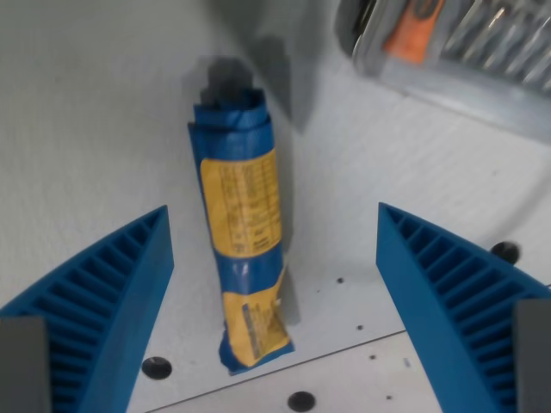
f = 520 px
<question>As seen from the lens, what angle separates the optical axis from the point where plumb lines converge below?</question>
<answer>~27°</answer>
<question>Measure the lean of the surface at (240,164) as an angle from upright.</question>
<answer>~83°</answer>
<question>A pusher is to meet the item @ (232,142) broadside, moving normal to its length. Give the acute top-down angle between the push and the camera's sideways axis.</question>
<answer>~2°</answer>
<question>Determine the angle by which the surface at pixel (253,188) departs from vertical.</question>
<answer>~77°</answer>
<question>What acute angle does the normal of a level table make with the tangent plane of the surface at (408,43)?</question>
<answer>~86°</answer>
